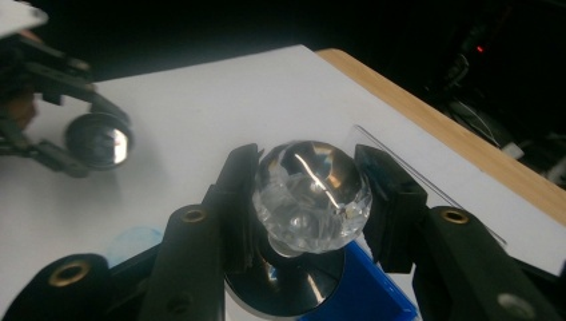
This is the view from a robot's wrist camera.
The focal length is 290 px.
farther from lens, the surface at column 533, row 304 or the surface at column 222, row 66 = the surface at column 222, row 66
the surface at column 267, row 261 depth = 0.103 m
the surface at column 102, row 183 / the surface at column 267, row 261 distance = 0.265 m
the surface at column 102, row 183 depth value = 0.297 m
